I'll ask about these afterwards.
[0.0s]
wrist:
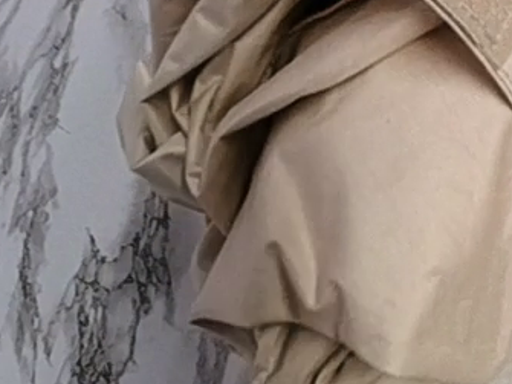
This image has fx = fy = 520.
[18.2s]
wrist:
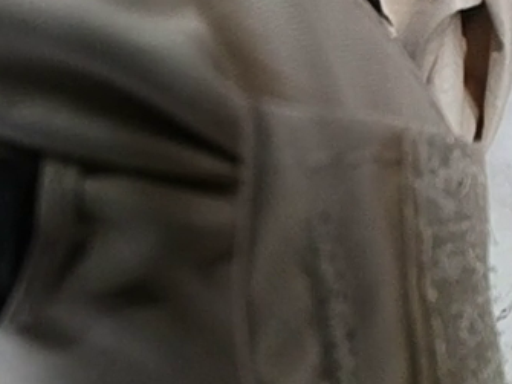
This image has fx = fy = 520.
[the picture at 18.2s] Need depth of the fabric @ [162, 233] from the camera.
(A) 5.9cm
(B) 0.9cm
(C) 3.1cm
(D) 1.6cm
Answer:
A
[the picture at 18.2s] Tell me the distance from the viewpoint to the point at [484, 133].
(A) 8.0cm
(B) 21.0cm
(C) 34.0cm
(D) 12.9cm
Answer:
A
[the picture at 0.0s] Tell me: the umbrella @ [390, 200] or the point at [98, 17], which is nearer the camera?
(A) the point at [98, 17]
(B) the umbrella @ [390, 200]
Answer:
B
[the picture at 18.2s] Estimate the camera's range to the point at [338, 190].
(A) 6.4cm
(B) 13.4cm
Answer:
A
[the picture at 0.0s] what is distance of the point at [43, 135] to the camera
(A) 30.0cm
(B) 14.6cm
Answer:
A
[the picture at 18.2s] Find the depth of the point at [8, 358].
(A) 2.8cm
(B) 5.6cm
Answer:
B
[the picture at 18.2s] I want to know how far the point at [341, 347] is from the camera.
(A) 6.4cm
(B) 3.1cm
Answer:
A
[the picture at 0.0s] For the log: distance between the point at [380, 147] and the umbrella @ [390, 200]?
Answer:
0.8cm.
